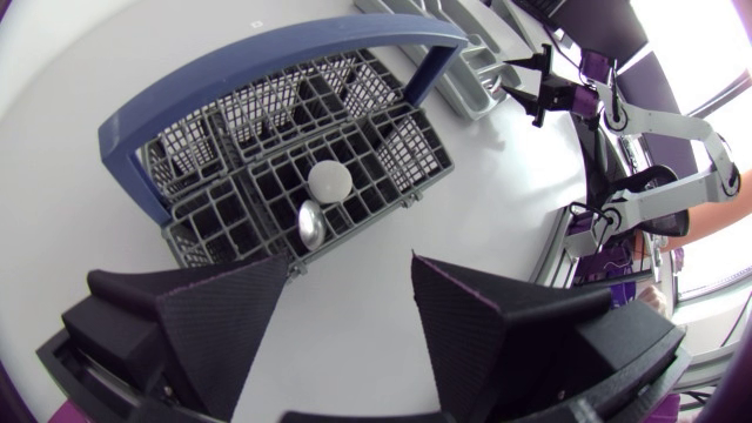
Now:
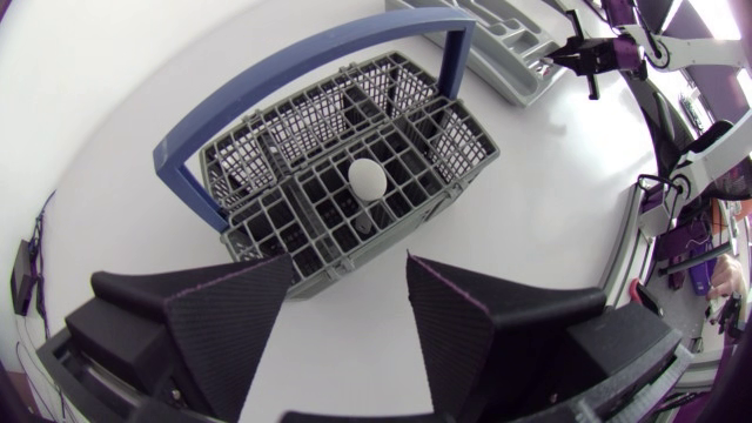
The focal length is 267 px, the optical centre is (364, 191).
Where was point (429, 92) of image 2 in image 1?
[391, 95]
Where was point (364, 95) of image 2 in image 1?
[329, 88]
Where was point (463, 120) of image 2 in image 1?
[423, 130]
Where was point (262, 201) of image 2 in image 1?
[210, 193]
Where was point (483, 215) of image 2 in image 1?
[419, 220]
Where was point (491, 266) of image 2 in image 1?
hidden
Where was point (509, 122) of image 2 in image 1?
[452, 132]
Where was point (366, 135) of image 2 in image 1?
[327, 132]
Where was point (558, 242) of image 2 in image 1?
[487, 251]
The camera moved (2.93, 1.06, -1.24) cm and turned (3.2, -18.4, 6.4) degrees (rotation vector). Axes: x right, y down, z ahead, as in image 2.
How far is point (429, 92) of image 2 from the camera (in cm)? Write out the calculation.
Same point in image 1: (391, 95)
Lens distortion: too large to triangulate
Estimated depth ≈ 23.3 cm
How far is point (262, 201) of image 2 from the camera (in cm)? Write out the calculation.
Same point in image 1: (210, 193)
Lens distortion: too large to triangulate
Estimated depth ≈ 18.1 cm
